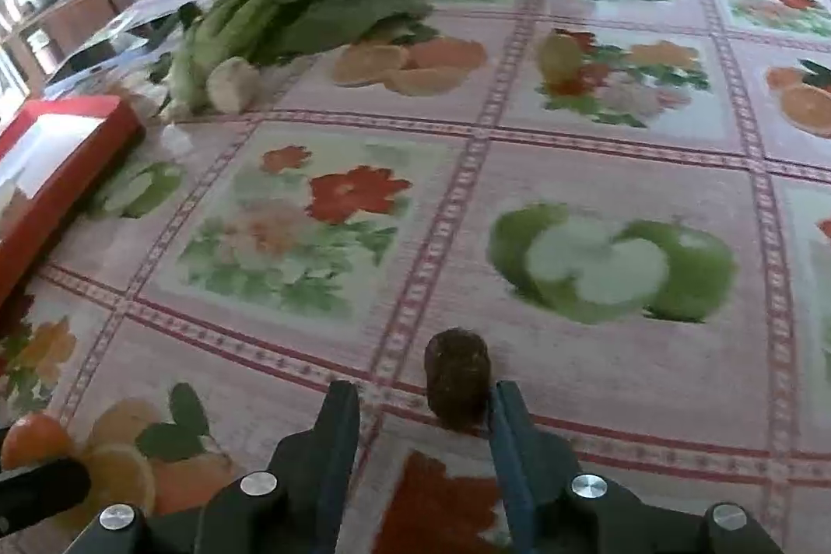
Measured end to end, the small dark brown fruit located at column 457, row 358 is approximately 3.0 centimeters.
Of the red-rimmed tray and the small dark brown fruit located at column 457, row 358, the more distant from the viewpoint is the red-rimmed tray.
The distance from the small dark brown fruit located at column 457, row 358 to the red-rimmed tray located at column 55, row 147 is 36.3 centimeters.
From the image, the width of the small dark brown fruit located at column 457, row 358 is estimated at 1.7 centimeters.
